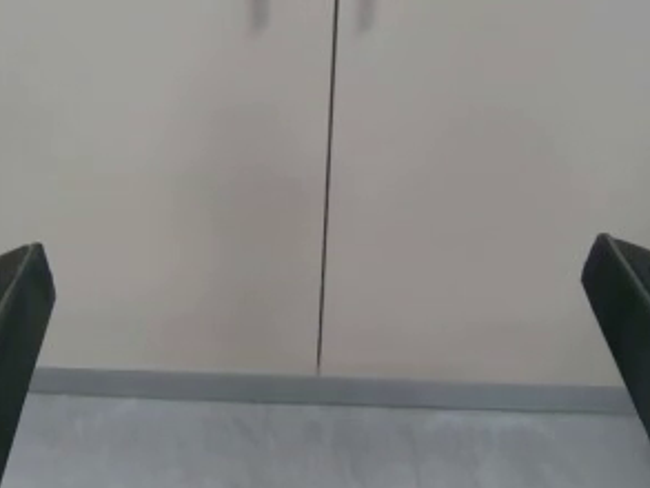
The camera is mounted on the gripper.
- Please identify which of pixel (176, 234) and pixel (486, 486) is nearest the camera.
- Pixel (176, 234)
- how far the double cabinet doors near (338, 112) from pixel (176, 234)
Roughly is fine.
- About 21 cm
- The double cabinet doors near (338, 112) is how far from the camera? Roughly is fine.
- About 66 cm
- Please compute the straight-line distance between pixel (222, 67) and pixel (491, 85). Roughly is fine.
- About 23 cm
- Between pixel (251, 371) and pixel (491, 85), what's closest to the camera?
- Pixel (491, 85)
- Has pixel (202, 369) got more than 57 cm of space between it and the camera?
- Yes
